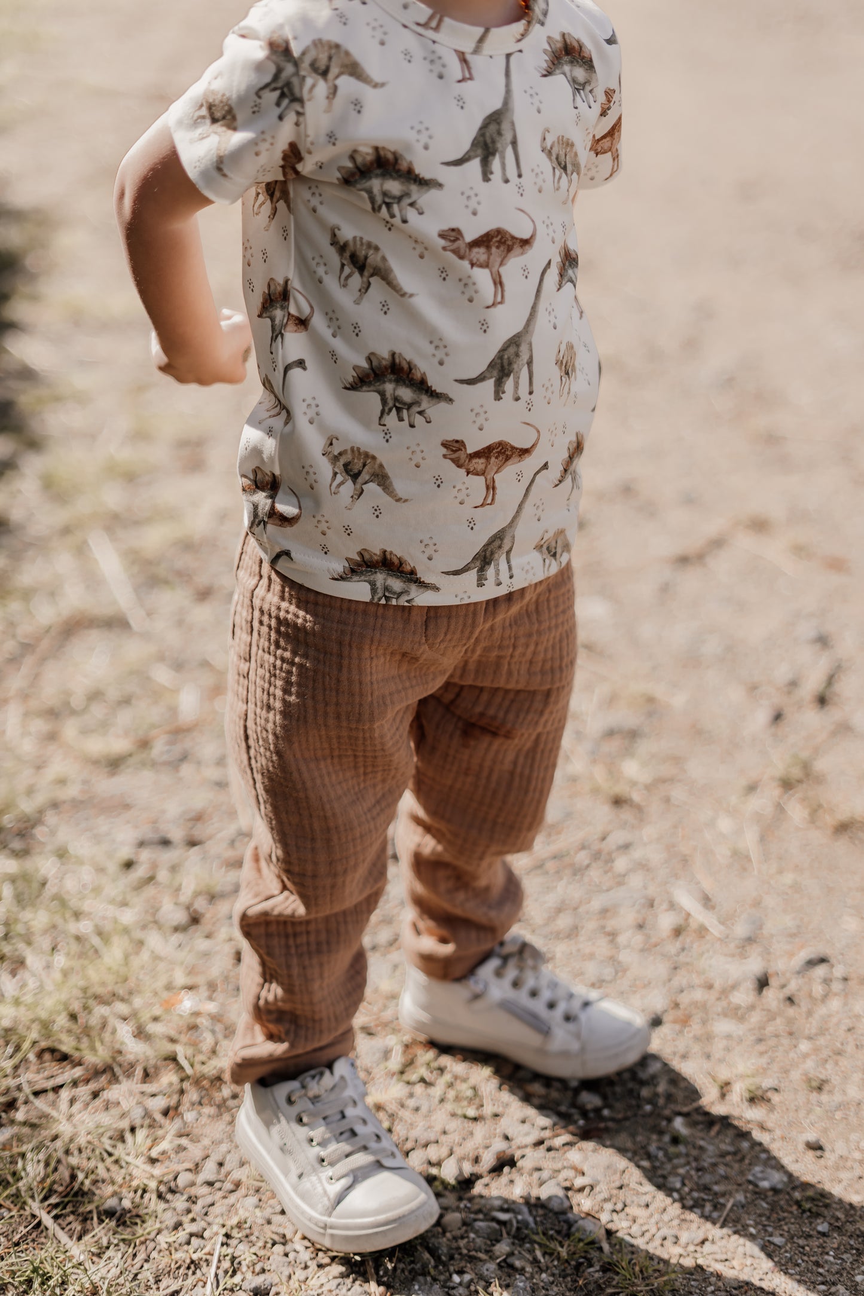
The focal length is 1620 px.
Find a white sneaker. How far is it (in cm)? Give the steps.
Position in the image: (526, 1016)
Opposite edges: (405, 988), (648, 1042)
Size in pixels = sqrt((648 - 405)^2 + (1042 - 988)^2) = 249 px
Physical size: about 17.2 cm
Depth = focal length * physical size / size in pixels = 1620 * 17.2 / 249 = 111.9 cm
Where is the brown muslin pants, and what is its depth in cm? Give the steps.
Position in the image: (355, 775)
Opposite edges: (277, 1075), (445, 608)
Size in pixels = sqrt((445 - 277)^2 + (1075 - 608)^2) = 496 px
Physical size: about 28.8 cm
Depth = focal length * physical size / size in pixels = 1620 * 28.8 / 496 = 94.1 cm
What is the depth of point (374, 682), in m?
0.87
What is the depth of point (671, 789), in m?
1.39
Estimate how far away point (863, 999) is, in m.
1.20
